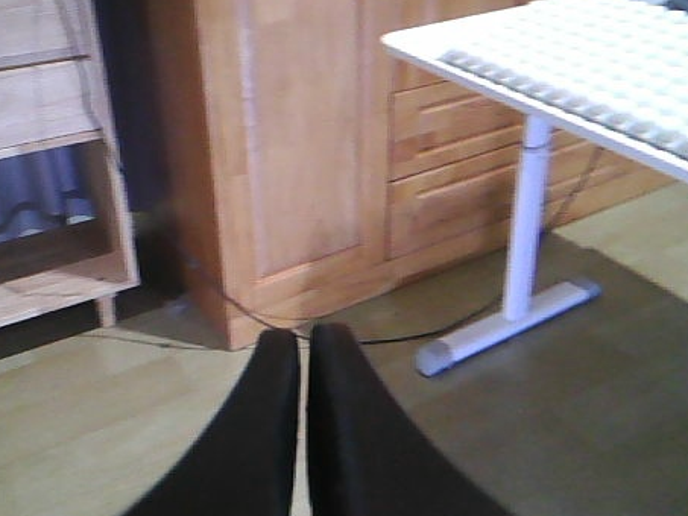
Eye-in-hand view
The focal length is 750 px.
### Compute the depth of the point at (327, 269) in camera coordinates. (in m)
Around 1.571 metres.

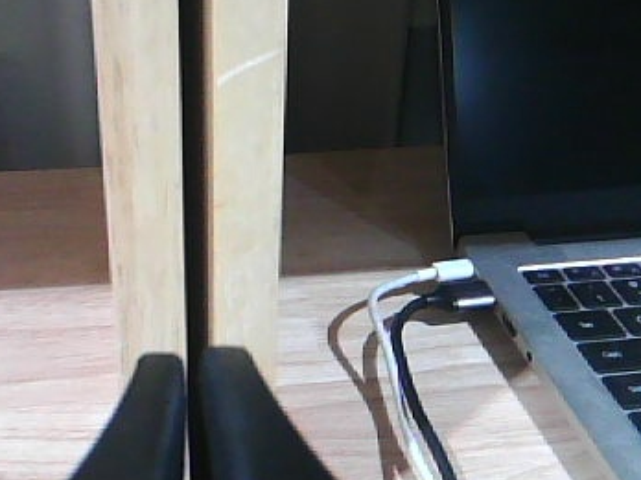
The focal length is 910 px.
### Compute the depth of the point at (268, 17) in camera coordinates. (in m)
Around 0.172 metres.

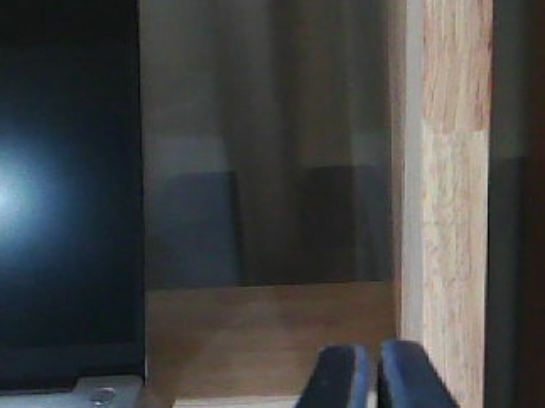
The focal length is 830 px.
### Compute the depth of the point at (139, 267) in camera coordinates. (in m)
Around 0.464 metres.

